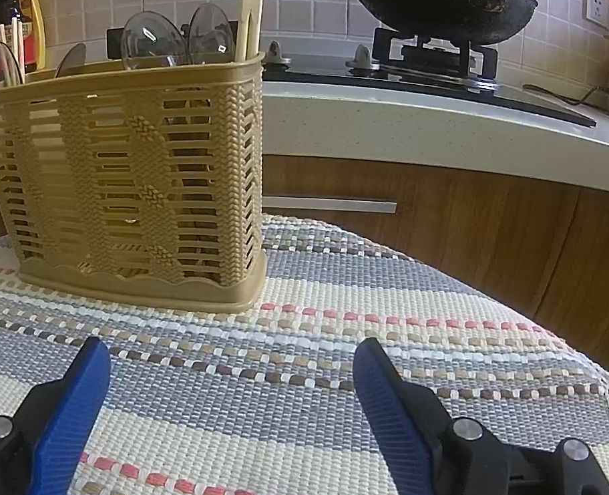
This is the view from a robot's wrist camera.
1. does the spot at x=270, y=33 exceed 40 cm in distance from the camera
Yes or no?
yes
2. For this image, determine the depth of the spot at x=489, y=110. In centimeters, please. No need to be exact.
about 36 cm
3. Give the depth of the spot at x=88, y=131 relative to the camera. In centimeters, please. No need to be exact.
about 19 cm
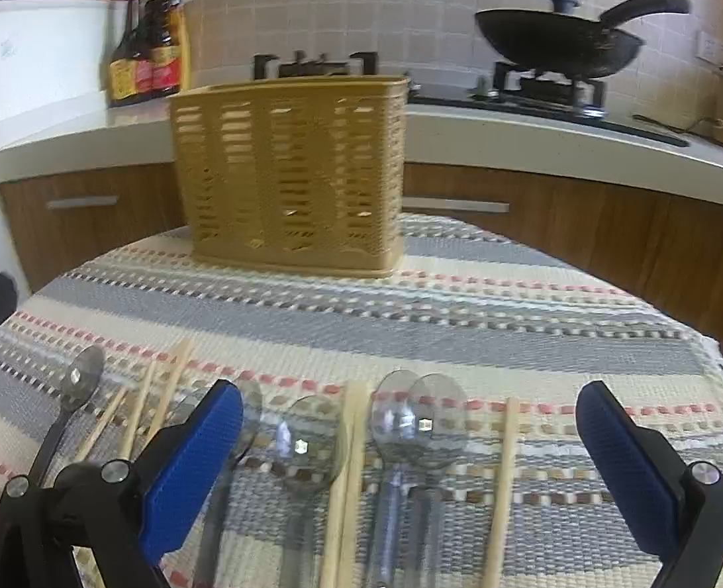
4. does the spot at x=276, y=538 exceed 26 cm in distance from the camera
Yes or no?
no
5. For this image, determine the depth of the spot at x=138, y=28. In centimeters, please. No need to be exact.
about 64 cm
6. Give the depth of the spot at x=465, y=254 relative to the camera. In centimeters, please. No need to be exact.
about 34 cm
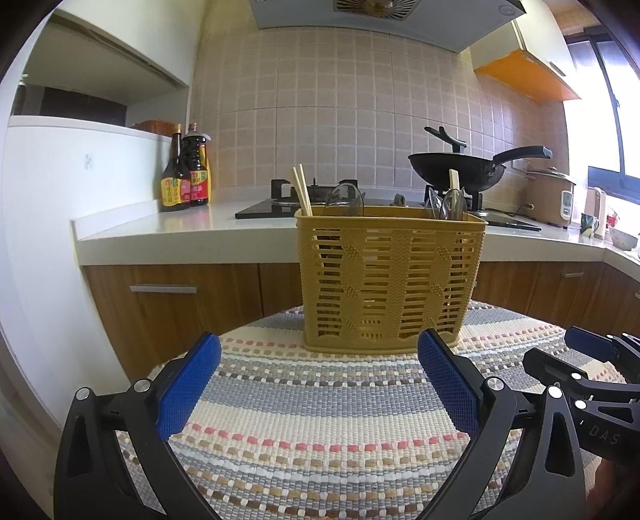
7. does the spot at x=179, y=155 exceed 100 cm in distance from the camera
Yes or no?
no
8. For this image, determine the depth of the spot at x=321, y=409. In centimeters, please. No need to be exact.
about 19 cm
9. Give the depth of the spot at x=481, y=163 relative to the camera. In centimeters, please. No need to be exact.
about 48 cm
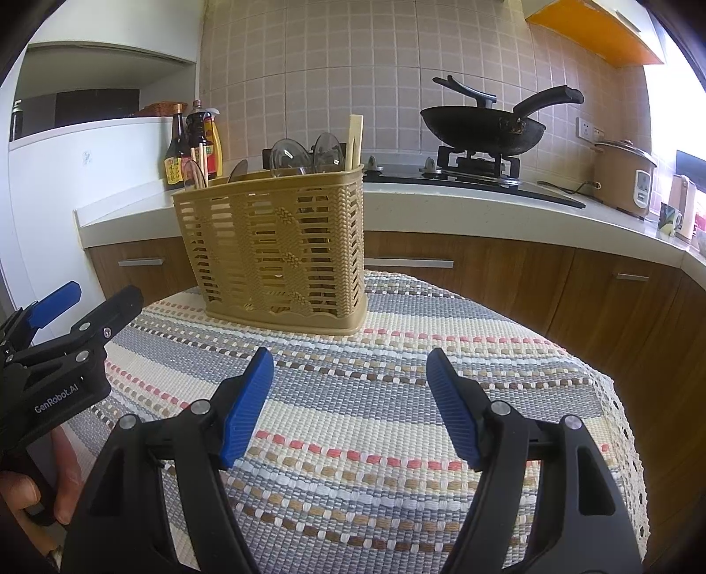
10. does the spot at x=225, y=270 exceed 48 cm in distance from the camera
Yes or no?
no
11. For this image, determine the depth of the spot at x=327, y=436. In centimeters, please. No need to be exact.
about 16 cm
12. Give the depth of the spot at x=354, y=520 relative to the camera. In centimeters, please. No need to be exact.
about 11 cm
